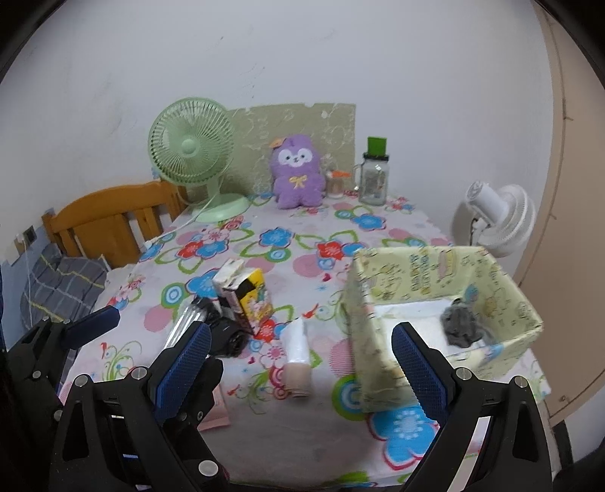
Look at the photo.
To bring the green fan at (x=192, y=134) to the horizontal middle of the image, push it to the right.
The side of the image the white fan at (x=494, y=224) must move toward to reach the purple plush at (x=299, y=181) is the left.
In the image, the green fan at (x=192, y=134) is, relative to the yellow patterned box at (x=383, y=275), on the left.
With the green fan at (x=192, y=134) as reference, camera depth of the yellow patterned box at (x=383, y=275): closer.
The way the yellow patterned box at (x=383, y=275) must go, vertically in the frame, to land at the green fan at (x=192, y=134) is up.
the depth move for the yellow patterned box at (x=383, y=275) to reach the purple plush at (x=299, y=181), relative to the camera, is farther
